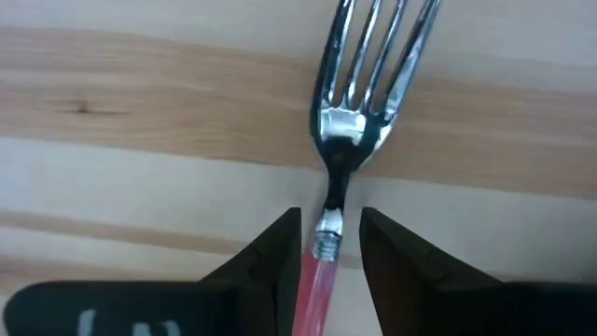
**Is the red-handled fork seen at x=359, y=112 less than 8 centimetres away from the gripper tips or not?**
Yep

